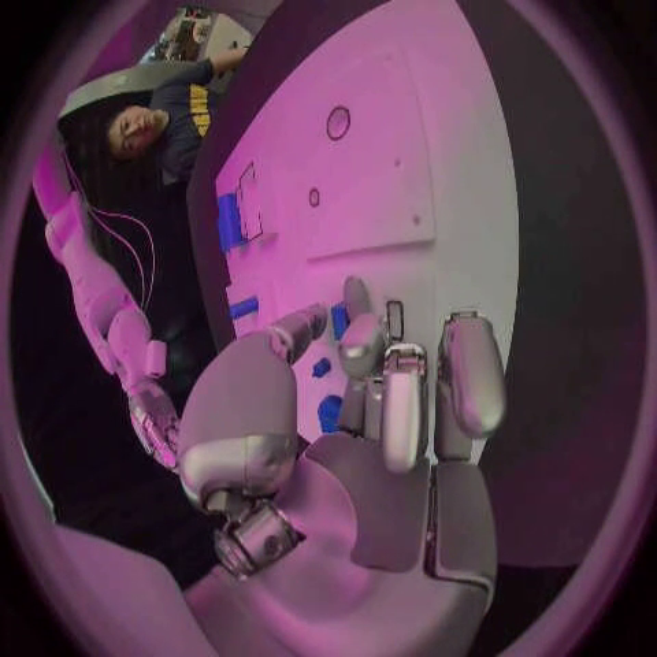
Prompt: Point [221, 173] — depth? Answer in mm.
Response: 245 mm.

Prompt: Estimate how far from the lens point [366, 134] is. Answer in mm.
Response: 99 mm.

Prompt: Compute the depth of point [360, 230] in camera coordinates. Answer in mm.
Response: 123 mm.

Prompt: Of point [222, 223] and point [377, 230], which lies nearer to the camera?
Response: Point [377, 230].

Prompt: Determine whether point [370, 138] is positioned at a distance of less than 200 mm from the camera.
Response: Yes.

